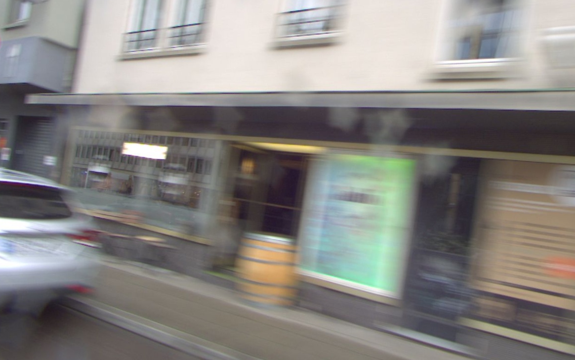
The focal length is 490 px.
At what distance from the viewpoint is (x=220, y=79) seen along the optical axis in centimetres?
877

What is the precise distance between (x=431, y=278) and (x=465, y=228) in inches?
95.4

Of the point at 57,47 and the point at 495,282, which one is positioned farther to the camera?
the point at 57,47

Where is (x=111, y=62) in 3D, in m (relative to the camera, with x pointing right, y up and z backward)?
(-3.67, 2.36, -11.02)

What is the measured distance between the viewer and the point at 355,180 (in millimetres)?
6522

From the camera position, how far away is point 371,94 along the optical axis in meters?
5.62

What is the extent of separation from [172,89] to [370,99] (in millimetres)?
5030

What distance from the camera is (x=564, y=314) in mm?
4619

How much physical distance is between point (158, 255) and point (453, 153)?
5.45m

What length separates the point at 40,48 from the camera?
11.5 m

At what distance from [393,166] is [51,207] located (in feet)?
12.5

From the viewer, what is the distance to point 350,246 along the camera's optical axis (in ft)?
21.0

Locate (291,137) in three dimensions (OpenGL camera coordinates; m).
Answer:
(0.08, 0.61, -7.41)

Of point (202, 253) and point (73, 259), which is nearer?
point (73, 259)

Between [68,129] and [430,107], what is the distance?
9.17 m

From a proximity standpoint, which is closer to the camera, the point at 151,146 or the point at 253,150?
the point at 253,150

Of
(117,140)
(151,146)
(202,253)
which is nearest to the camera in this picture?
(202,253)

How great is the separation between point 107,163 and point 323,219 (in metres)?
7.68

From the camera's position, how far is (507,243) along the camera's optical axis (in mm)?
5112

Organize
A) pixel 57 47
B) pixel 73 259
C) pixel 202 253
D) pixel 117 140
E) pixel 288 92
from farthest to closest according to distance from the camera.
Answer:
pixel 117 140 > pixel 57 47 > pixel 202 253 > pixel 288 92 > pixel 73 259

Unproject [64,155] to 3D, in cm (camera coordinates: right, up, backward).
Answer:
(-495, 52, -1170)

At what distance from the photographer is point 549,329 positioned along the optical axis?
4.69 metres

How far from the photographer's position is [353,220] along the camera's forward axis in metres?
6.43
